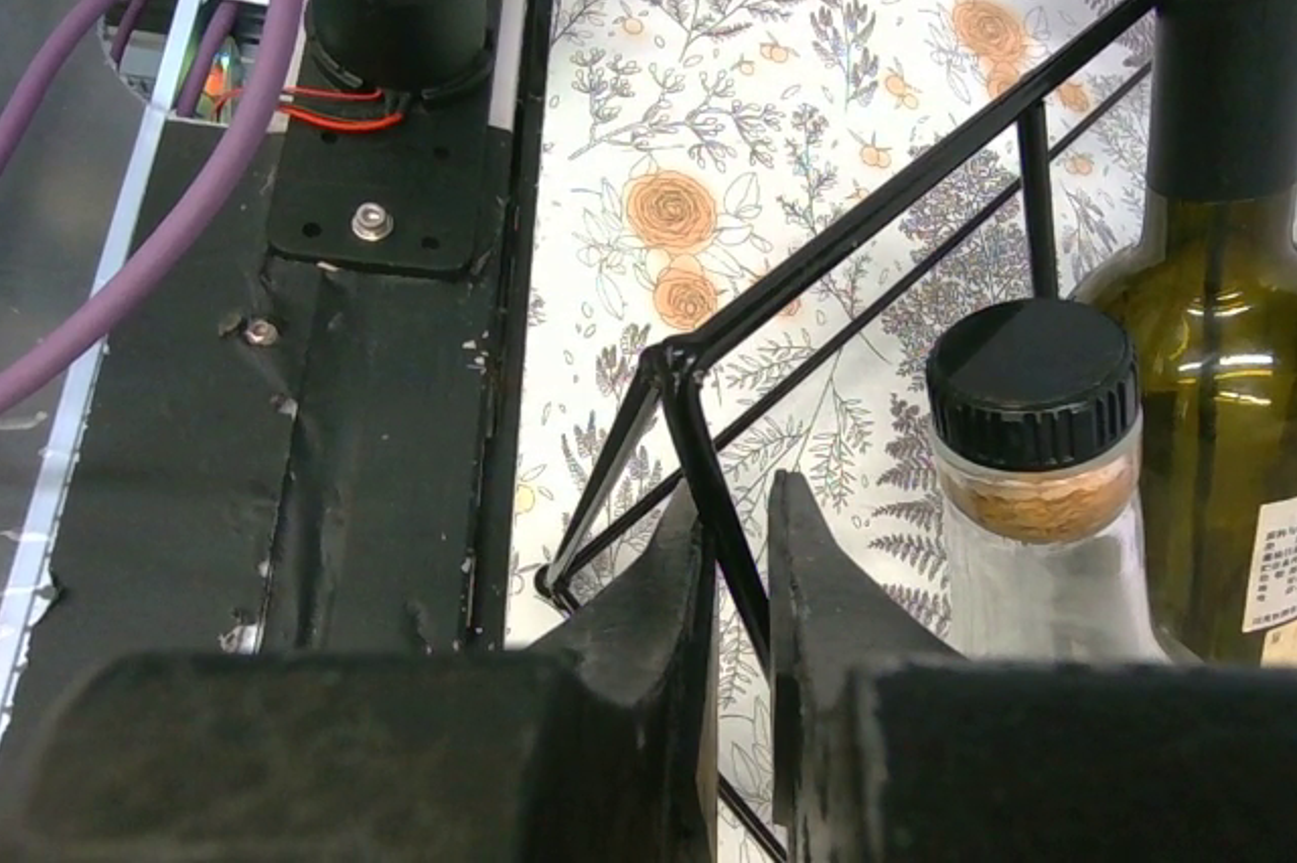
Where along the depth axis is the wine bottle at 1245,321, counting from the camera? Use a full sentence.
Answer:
The camera sees the wine bottle at 1245,321 at a depth of 6.8 inches.
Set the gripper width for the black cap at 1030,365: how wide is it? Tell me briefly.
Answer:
The black cap at 1030,365 has a width of 1.1 inches.
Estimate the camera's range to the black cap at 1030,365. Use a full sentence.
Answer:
The scene depth at the black cap at 1030,365 is 4.7 inches.
